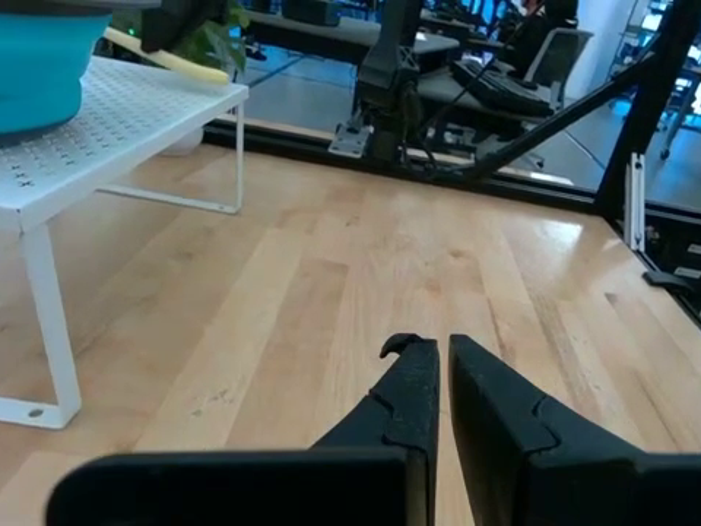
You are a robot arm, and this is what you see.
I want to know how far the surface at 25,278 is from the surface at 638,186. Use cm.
Best guess: 73.2 cm.
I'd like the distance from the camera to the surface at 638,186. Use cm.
Close to 65.0 cm.
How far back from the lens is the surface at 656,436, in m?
That's 0.321 m.
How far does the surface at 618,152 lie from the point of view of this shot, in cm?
Roughly 67.3 cm.
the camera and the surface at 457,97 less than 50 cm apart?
no
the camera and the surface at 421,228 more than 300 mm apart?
yes
